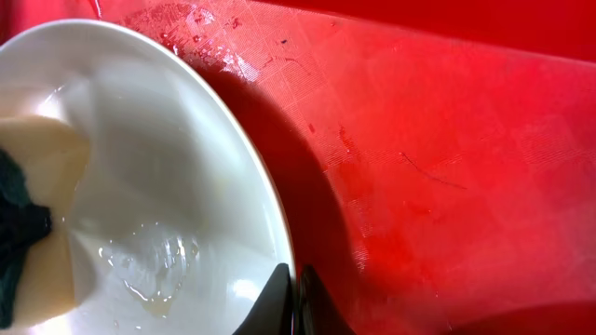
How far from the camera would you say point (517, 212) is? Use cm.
about 8.3 cm

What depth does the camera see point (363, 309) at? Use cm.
about 10.0 cm

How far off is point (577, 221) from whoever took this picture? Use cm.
about 7.9 cm

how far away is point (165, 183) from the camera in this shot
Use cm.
about 11.9 cm

